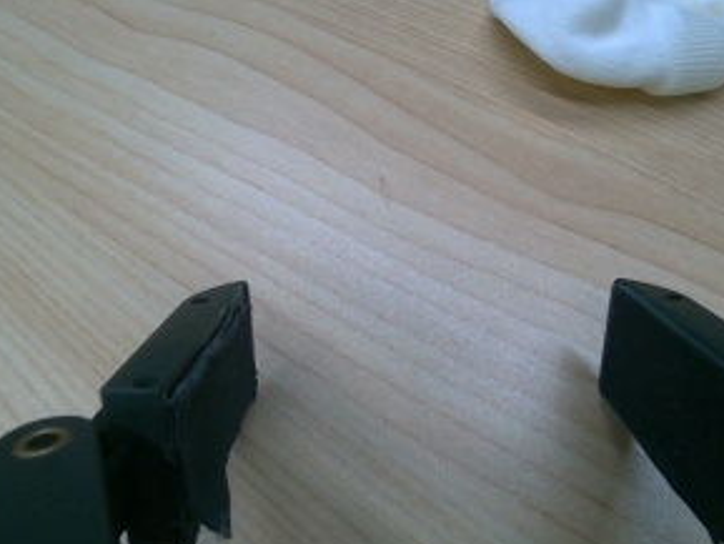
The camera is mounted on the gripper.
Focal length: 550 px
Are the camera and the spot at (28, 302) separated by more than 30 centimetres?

nope

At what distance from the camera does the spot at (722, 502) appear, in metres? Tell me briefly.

Measured from the camera, the spot at (722, 502) is 0.063 metres away.

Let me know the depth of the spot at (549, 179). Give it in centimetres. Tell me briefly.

The spot at (549, 179) has a depth from the camera of 13.2 centimetres.

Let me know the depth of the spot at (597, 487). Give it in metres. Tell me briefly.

The depth of the spot at (597, 487) is 0.095 metres.

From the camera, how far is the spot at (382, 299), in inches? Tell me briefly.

In camera coordinates, the spot at (382, 299) has a depth of 4.6 inches.

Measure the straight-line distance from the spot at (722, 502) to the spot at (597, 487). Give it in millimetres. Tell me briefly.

The spot at (722, 502) and the spot at (597, 487) are 34 millimetres apart.

